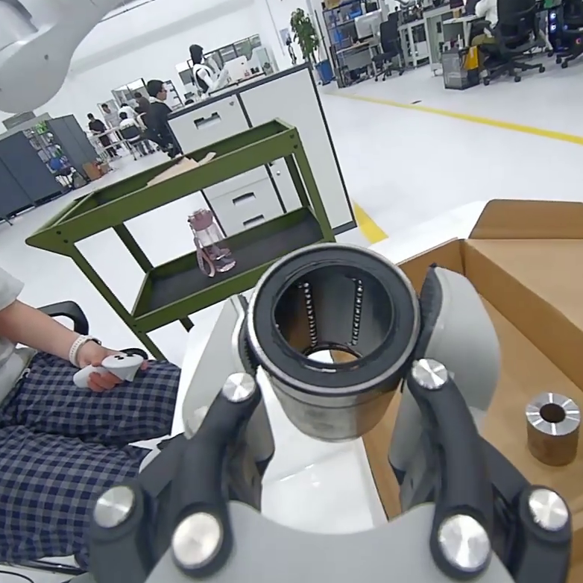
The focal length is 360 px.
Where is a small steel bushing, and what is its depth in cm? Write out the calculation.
Pixel: (553, 427)
Edges: (526, 429), (579, 429)
Size in pixels = 579 − 526 = 53 px
Actual size ≈ 3.7 cm
Depth = focal length × actual size / size in pixels = 360 × 3.7 / 53 = 25.1 cm
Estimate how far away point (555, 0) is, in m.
3.31
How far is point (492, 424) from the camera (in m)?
0.33
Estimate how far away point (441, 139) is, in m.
2.82
